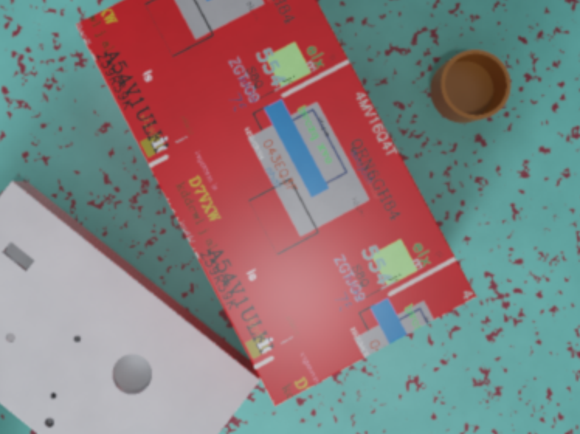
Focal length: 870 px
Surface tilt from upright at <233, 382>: 90°
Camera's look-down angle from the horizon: 86°
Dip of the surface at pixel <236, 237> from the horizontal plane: 0°
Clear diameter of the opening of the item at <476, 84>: 4.2 cm
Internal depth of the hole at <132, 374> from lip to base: 0.9 cm
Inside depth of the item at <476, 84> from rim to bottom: 2.9 cm
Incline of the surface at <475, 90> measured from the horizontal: 0°
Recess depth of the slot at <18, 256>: 0.8 cm
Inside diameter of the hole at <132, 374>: 2.6 cm
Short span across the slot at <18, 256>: 0.9 cm
